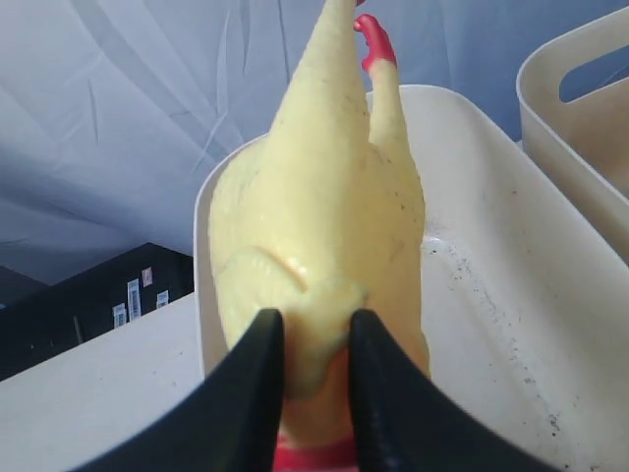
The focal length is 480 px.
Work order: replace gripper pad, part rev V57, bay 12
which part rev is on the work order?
The part rev is V57.
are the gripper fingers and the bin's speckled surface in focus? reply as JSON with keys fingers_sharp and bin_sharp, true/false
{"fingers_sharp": false, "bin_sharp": true}
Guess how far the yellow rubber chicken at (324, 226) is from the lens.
Approx. 113 mm
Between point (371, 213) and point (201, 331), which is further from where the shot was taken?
Point (201, 331)
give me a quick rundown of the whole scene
A yellow rubber-looking item with red ends sits upright in a pale, off-white bin, with dark gripper fingers blurred in front of it. Part of another pale bin with a handle cutout is at the right. Behind them is a bluish-grey sheet-like backdrop, and there's a black object with small labels at the left.
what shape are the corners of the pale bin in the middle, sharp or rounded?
The bin's corners are rounded.
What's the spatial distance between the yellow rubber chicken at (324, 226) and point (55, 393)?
Approx. 392 mm
